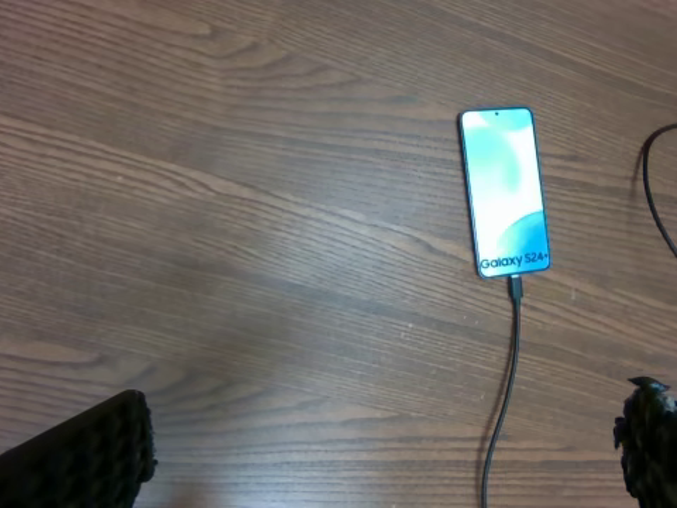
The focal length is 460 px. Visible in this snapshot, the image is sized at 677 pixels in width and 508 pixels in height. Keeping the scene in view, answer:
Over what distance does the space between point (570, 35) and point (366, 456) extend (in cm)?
45.2

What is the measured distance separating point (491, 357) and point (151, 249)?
12.38 inches

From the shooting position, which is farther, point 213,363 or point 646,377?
point 646,377

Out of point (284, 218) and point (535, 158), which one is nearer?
point (284, 218)

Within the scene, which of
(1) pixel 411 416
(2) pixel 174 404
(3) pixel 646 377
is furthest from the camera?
(3) pixel 646 377

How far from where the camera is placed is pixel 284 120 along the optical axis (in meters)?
0.40

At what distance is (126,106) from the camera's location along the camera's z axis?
0.38m

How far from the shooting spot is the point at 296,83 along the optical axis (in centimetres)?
40.2

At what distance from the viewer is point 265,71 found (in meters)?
0.40

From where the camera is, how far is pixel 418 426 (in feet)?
1.35

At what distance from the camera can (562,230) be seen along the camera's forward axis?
436mm

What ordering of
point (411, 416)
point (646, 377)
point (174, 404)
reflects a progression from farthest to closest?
1. point (646, 377)
2. point (411, 416)
3. point (174, 404)

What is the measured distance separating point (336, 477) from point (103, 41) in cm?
41.1

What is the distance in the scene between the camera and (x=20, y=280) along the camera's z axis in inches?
14.53

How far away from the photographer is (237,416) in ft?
1.28

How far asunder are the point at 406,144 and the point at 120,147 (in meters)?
0.24

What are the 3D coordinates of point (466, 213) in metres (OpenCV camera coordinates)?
(0.120, -0.038, 0.422)

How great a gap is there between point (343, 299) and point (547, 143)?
9.96 inches

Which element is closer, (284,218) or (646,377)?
(284,218)

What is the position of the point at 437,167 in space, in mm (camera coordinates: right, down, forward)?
(92, -80, 419)

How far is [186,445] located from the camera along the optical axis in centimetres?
38.3

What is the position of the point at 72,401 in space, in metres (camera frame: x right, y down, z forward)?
(-0.207, 0.115, 0.372)

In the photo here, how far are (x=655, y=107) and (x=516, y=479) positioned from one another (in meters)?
0.41
